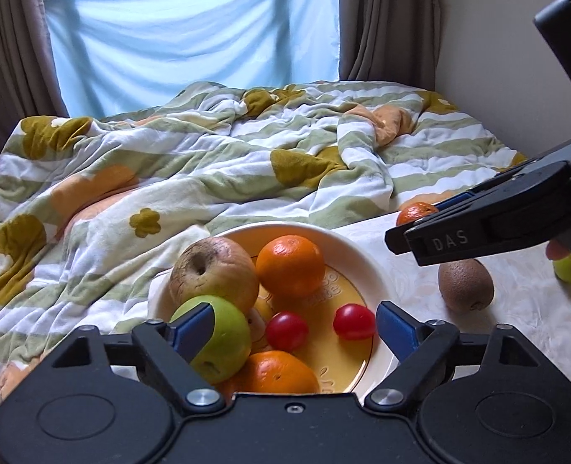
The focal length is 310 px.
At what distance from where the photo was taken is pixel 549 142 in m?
0.724

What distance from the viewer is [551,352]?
0.197 meters

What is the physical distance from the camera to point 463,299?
0.225 metres

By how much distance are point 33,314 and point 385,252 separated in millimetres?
645

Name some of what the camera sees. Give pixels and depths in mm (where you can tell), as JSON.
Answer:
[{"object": "green apple", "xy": [222, 335], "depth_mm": 166}, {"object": "russet apple", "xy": [213, 273], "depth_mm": 211}, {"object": "brown kiwi", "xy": [467, 285], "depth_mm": 226}, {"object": "wide cream-and-yellow ceramic bowl", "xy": [359, 255], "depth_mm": 259}, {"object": "pale green fruit", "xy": [566, 268]}, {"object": "white floral cloth", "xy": [524, 320], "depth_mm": 226}]

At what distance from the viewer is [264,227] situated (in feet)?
0.939

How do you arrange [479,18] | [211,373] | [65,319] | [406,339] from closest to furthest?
1. [406,339]
2. [211,373]
3. [65,319]
4. [479,18]

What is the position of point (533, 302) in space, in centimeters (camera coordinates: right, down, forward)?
(25.1, 7.1, 23.8)

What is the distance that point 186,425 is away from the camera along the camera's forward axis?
0.053 m

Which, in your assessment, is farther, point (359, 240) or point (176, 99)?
point (176, 99)

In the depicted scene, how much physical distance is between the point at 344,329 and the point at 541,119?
1054mm

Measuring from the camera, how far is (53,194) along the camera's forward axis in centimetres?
59.6

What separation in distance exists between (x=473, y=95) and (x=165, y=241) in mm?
1231

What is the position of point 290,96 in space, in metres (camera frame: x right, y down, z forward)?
(0.013, -0.452, 0.972)

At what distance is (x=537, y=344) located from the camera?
8.16 inches

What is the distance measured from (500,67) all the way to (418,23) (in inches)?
18.29

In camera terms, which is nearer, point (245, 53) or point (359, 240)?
point (359, 240)

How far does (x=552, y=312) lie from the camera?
0.741 ft
